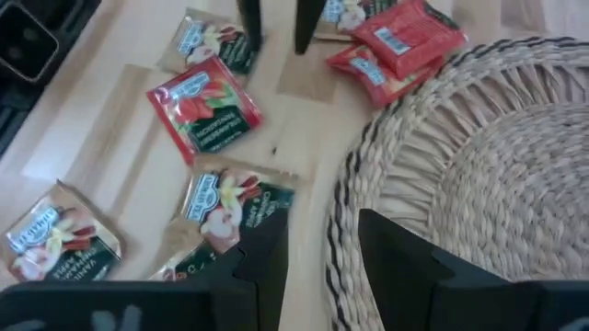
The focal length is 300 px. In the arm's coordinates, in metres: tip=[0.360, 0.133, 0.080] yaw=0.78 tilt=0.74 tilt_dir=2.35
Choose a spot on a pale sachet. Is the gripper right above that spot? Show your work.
Pale sachet: at (241, 204)
Going straight down, the gripper lands at: (312, 249)
Gap right in the picture ≈ -0.047 m
Gap up in the picture ≈ 0.028 m
Picture right, in the arm's axes = (cos(yaw), sin(yaw)) = (cos(0.78), sin(0.78)) = (0.711, 0.703)
Picture up, in the arm's axes = (-sin(yaw), cos(yaw)) = (-0.703, 0.711)
Move = gap right * picture right + gap up * picture up = -0.047 * (0.711, 0.703) + 0.028 * (-0.703, 0.711) = (-0.053, -0.013) m
Goal = tip + move = (0.360, 0.133) + (-0.053, -0.013) = (0.307, 0.120) m
Length of the move = sqrt((-0.053)^2 + (-0.013)^2) = 0.055 m
Lined up (within 0.02 m)? 0.055 >= 0.02, so no
